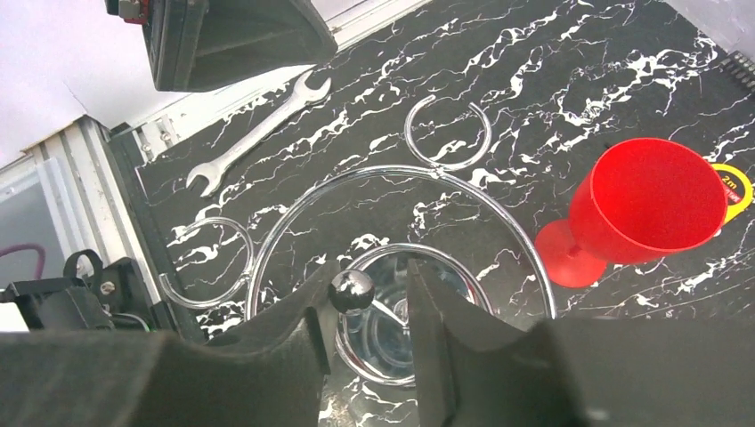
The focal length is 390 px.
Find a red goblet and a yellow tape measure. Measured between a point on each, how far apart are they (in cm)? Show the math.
Red goblet: pixel (648, 202), depth ≈ 30.5 cm
Yellow tape measure: pixel (737, 184), depth ≈ 39.5 cm
Difference across the image ≈ 15.8 cm
Depth difference = 39.5 − 30.5 = 9.0 cm
Straight-line distance = √(difference across the image² + depth difference²) = √(15.8² + 9.0²) = 18.2 cm
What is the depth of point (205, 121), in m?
0.514
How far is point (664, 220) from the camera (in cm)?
29.3
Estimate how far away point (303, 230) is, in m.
0.448
